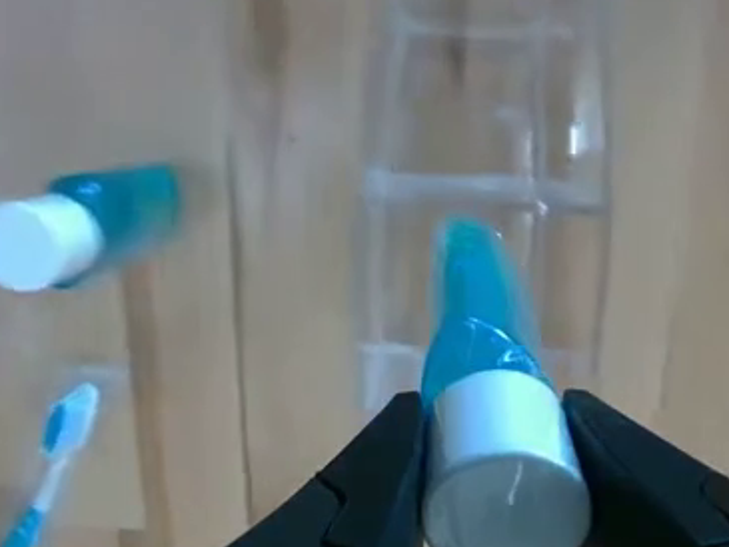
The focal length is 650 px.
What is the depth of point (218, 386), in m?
0.27
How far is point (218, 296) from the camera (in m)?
0.26
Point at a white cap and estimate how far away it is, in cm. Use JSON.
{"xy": [482, 394], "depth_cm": 9.3}
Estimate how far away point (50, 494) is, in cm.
27.5
